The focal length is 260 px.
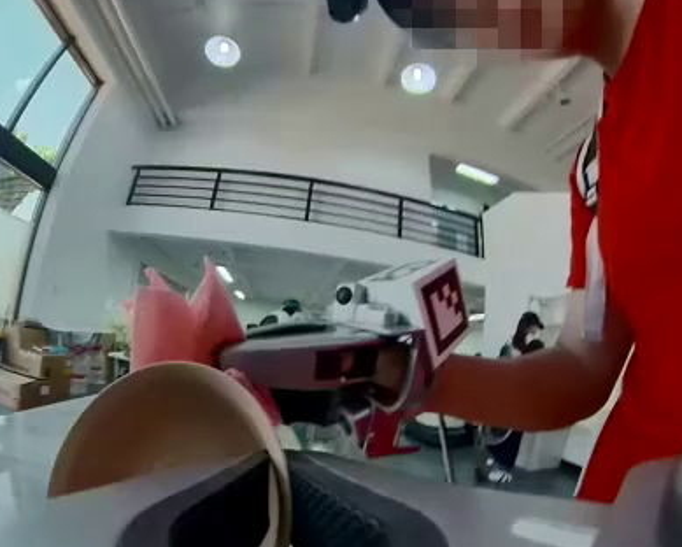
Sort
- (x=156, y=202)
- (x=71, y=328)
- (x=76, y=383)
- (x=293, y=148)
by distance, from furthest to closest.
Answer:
(x=293, y=148), (x=156, y=202), (x=71, y=328), (x=76, y=383)

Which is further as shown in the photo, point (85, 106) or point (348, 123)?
point (348, 123)

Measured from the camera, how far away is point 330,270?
543.5cm

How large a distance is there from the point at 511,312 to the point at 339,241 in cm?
263.2

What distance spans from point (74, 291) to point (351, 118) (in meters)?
5.392

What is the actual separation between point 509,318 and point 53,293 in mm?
6069

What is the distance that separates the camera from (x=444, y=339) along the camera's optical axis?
7.33 inches

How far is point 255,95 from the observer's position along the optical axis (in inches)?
176.34

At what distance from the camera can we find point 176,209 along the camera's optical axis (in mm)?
3572

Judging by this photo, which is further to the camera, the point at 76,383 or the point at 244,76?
the point at 244,76

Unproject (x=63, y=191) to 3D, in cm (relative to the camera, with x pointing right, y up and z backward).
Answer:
(-330.5, 122.9, -217.4)

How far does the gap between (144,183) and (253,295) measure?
4382 millimetres

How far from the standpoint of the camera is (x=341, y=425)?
0.186 metres

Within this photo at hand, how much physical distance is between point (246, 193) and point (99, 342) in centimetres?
319.2

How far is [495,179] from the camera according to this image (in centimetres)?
587.8

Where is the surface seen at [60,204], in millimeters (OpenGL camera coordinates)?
(-3330, 1065, -2140)

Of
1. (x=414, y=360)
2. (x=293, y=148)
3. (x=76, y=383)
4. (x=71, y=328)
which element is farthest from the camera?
(x=293, y=148)

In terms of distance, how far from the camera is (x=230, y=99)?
172.05 inches

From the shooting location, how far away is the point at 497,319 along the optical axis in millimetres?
3860

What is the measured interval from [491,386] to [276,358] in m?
0.216

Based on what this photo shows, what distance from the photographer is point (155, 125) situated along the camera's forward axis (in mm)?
3987

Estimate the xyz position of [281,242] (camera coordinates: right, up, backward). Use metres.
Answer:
(-0.848, 0.461, -3.809)

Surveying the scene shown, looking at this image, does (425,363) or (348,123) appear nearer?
(425,363)
